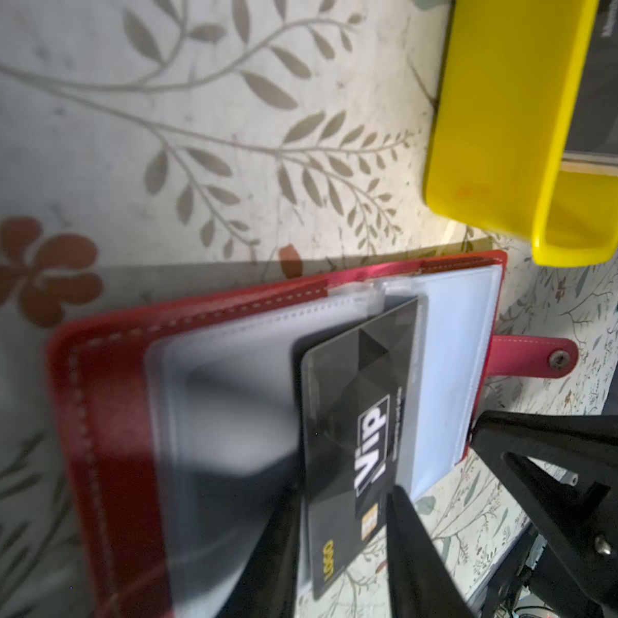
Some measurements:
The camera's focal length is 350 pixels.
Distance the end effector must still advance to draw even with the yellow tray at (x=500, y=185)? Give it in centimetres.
3.0
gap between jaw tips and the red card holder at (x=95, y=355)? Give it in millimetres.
70
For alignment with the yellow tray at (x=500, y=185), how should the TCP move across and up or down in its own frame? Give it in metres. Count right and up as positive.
[0.041, 0.074]
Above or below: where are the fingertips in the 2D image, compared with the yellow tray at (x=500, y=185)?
below
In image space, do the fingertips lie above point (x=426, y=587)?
yes
